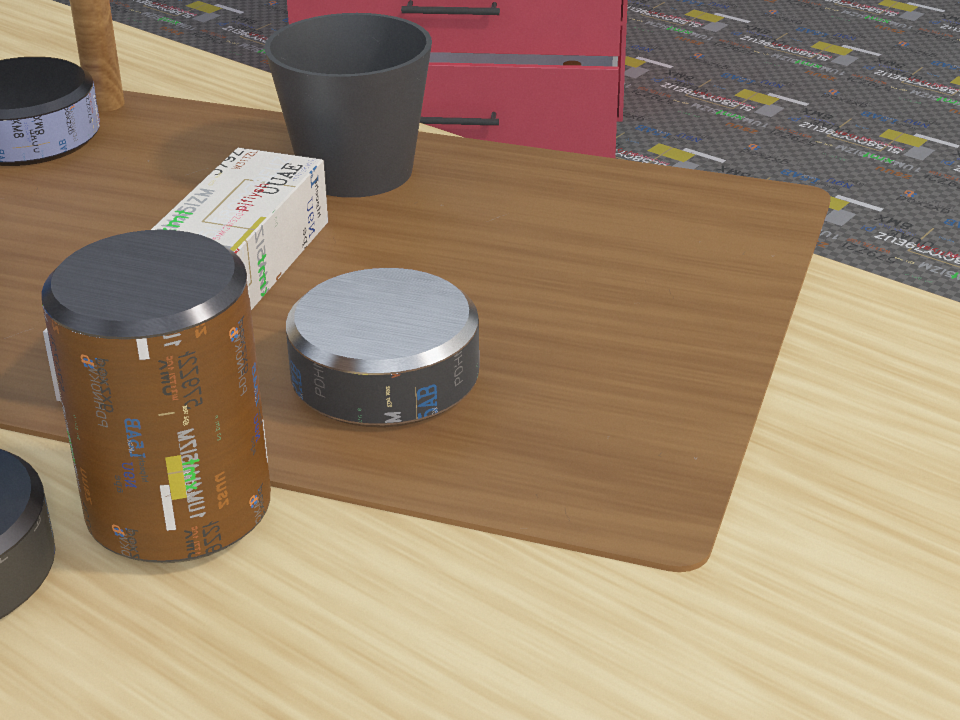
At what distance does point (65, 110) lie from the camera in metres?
0.883

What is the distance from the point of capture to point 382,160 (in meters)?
0.840

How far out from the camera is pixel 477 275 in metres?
0.779

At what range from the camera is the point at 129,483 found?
573mm

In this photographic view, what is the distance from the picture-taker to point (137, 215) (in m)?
0.837

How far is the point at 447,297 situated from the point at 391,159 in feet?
0.567

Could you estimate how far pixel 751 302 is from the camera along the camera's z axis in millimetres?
754

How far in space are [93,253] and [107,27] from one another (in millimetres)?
390

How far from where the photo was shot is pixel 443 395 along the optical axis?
66.9 centimetres

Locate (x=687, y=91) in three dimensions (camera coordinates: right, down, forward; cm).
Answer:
(36.2, -46.9, 271.3)

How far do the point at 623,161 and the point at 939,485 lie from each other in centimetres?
31.5

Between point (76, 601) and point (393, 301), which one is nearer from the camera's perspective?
point (76, 601)

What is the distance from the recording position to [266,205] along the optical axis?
2.506 feet

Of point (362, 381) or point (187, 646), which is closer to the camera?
point (187, 646)

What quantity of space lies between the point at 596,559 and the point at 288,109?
0.344 meters

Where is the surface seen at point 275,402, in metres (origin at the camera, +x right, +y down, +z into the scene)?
(-0.091, 0.019, 0.689)

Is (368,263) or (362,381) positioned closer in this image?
(362,381)
